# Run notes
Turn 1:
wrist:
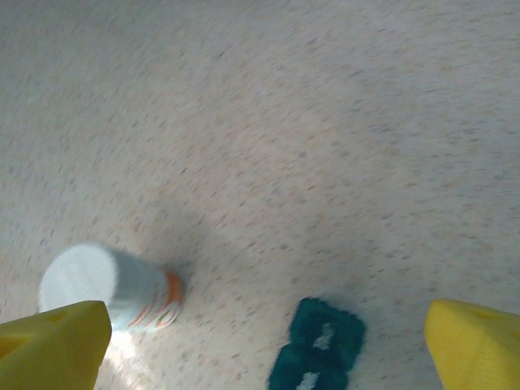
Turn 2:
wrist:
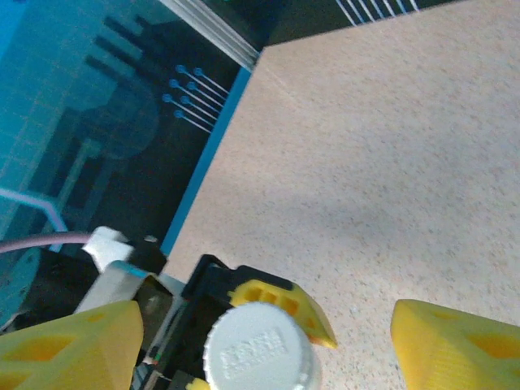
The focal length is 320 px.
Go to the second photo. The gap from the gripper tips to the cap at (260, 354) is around four centimetres.
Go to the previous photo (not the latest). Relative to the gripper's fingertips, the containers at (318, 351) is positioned three centimetres right, eight centimetres down and five centimetres forward.
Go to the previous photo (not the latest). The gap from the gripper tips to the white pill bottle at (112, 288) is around nine centimetres.
